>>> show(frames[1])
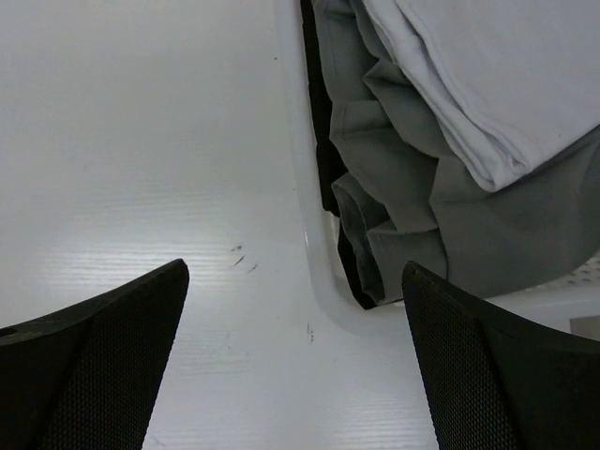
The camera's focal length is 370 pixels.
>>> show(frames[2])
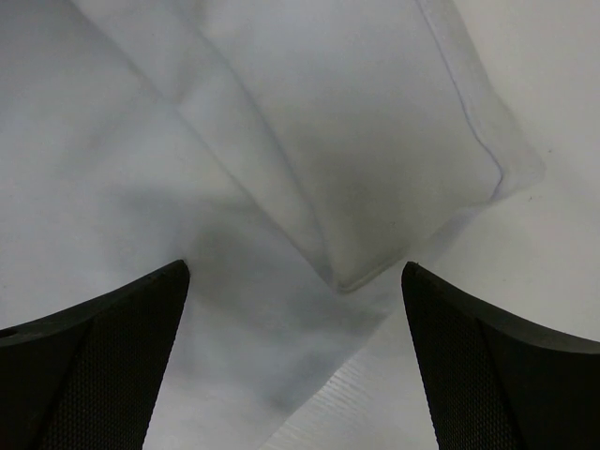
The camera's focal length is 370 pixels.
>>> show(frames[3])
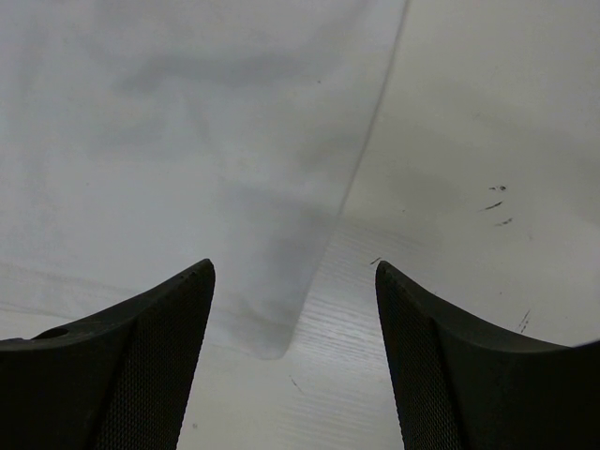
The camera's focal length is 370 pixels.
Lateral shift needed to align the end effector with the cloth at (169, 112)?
2.7 inches to the left
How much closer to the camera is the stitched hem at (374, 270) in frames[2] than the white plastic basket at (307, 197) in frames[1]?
2.6 inches
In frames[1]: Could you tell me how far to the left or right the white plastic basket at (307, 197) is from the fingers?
0.2 inches to the right
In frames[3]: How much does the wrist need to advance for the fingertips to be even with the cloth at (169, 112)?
3.4 inches
